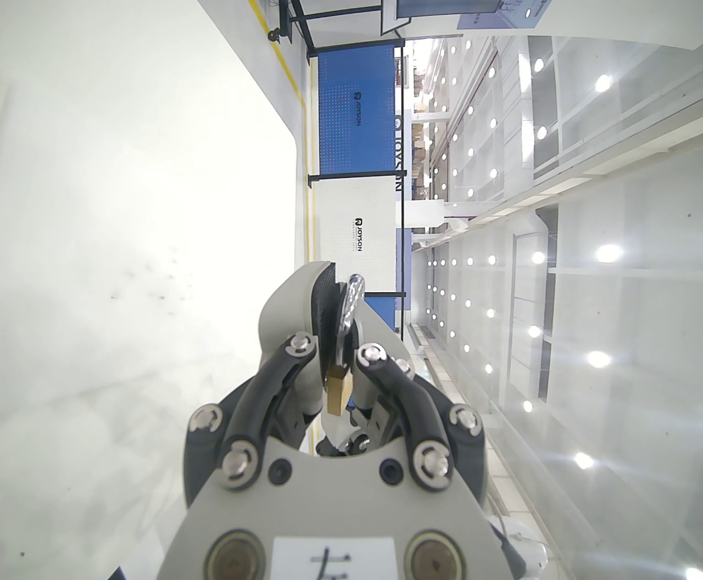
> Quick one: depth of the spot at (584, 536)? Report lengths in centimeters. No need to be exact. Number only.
441
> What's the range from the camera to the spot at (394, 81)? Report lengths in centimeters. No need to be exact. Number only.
291
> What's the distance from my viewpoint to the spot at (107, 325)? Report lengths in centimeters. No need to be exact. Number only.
21
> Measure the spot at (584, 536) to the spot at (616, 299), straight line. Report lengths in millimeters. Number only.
4624
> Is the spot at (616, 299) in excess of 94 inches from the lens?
yes
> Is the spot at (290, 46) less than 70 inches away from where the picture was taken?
no
